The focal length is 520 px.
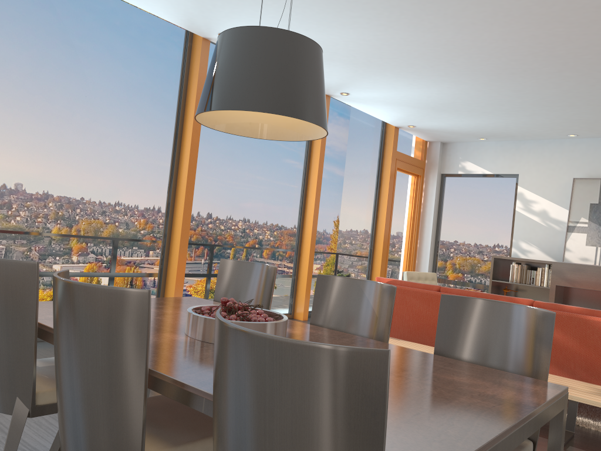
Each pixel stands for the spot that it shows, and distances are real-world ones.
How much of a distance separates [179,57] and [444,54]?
2770mm

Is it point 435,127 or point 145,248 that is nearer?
point 145,248

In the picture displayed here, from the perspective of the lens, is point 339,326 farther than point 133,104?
No

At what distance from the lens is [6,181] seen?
4302 millimetres

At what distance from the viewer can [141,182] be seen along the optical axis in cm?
529

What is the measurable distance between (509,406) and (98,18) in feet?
15.7

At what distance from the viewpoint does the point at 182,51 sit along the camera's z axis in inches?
219

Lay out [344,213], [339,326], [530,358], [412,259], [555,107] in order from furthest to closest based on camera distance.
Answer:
[412,259] > [344,213] > [555,107] > [339,326] > [530,358]

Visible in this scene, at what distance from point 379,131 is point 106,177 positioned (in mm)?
5048

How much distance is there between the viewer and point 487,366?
7.36 ft

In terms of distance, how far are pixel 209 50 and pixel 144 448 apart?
4.84 metres

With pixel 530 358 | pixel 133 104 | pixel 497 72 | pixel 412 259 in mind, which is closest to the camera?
pixel 530 358

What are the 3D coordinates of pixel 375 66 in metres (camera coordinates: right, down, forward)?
(0.84, -1.75, 5.87)

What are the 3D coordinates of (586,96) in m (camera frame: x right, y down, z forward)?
(3.38, -1.47, 6.15)

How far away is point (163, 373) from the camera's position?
155 cm

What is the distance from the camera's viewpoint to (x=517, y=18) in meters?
4.34

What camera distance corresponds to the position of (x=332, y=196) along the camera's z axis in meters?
7.84

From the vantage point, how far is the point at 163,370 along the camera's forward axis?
158 cm

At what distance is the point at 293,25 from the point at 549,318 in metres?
3.83

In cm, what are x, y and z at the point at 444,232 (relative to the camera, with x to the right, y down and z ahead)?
(266, 22, 964)

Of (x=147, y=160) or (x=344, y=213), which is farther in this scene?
(x=344, y=213)

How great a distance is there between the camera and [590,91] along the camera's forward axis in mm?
5967

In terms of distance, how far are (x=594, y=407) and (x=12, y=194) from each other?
5.06 metres
